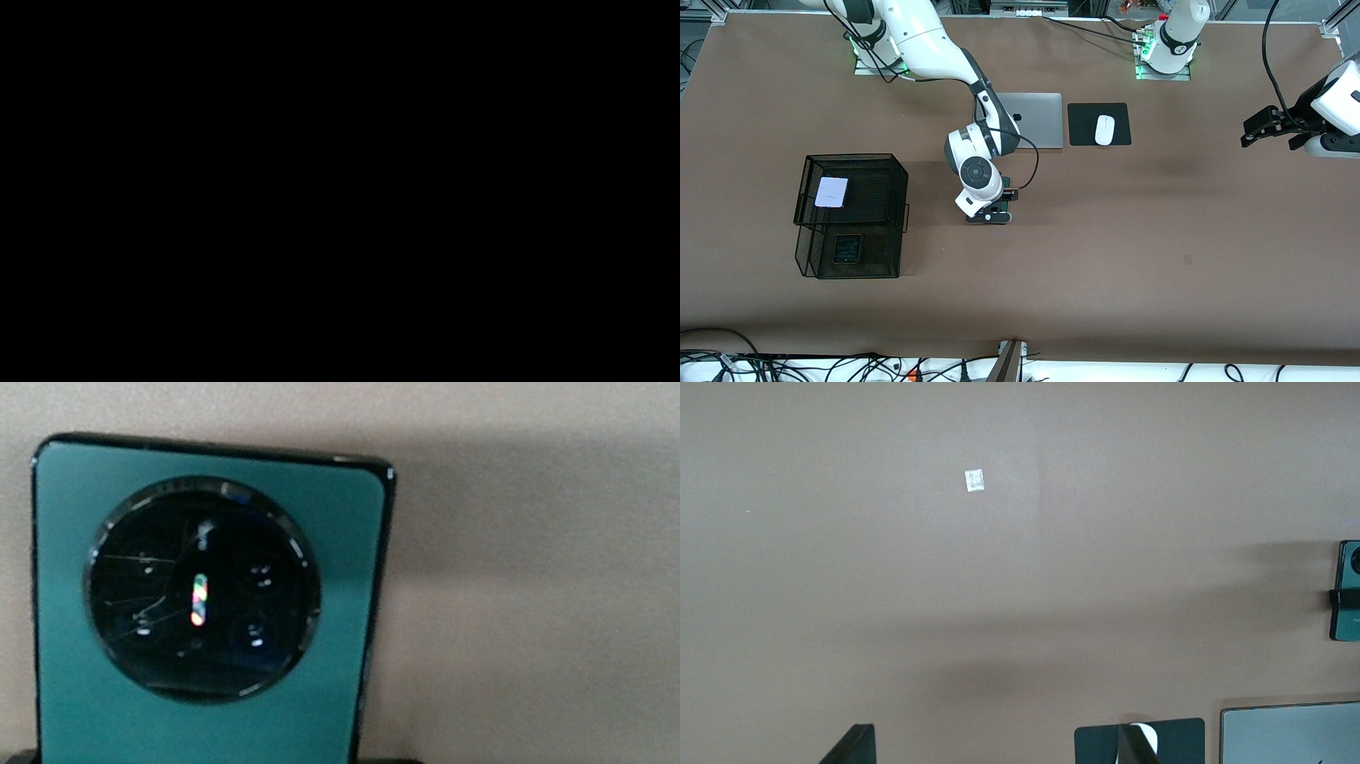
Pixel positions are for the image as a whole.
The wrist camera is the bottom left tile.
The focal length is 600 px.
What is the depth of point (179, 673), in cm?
12.2
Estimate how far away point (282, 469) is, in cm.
11.4
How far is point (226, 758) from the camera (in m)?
0.131
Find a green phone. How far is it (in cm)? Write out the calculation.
Location: (204, 693)
Edge pixels: (37, 679), (363, 679)
Size in the image = 363 - 37 = 326 px
Actual size ~ 6.9 cm
Distance = focal length * actual size / size in the image = 600 * 6.9 / 326 = 12.7 cm
